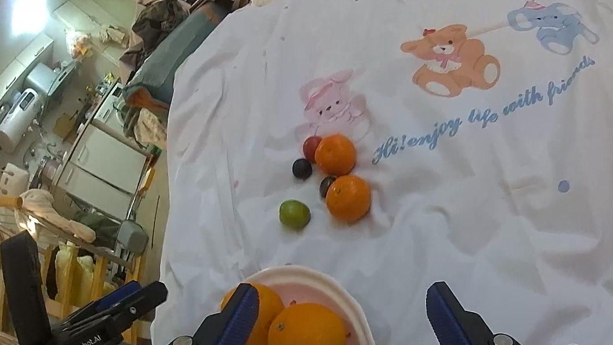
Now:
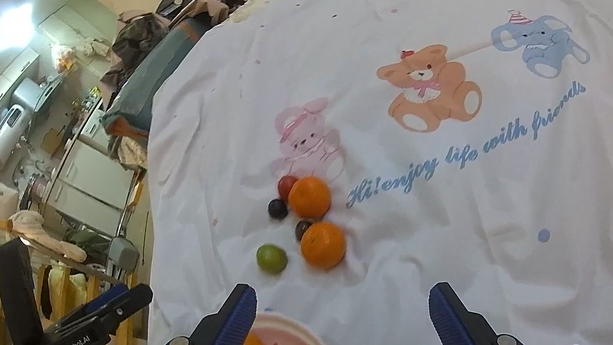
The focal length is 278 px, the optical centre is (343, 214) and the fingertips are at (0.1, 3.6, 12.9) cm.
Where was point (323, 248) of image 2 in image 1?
[350, 198]
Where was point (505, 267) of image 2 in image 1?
[529, 218]
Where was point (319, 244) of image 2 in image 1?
[346, 193]
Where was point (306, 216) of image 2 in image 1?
[331, 173]
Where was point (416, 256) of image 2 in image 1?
[442, 206]
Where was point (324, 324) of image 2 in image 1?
[348, 277]
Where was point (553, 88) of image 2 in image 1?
[566, 62]
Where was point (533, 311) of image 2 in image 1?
[559, 259]
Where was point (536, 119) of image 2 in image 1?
[551, 88]
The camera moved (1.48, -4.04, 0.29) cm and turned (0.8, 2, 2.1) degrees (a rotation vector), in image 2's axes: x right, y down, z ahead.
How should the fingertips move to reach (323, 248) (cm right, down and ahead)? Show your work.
Match in image 1: (350, 198)
Lens distortion: small
Corrected for the turn = (350, 198) rotated by (-0.8, -2, -2.1) degrees = (340, 202)
Shift in y = 202 - 248 = -46 px
Pixels from centre = 202 - 214 = -12 px
Depth = (focal length * move down - pixels from centre * move ahead) / shift = (278 * (-4.04) - (-12) * 0.29) / (-46) = (-1123.12 - (-3.48)) / (-46) = -1119.64 / (-46) = 24.3 cm
Right of the camera = (x - centre x) * depth / focal length = (323 - 343) * 24.3 / 278 = -1.7 cm
Down from the camera = (y - centre y) * depth / focal length = (248 - 214) * 24.3 / 278 = 3.0 cm
From the fingertips = (right, down, depth) - fingertips = (-1.7, 3.0, 24.3) - (0.1, 3.6, 12.9) = (-1.8, -0.6, 11.4) cm
Would the fingertips close on that exact spot? no
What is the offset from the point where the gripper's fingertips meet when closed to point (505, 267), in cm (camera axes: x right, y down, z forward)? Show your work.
Match in image 1: (529, 218)
Lens distortion: too large to triangulate
Depth ~ 18.0 cm
Right of the camera ~ 12.2 cm
Down from the camera ~ 4.0 cm
From the fingertips = (right, down, depth) - fingertips = (12.2, 4.0, 18.0) - (0.1, 3.6, 12.9) = (12.1, 0.4, 5.1) cm
Would the fingertips close on that exact spot? no
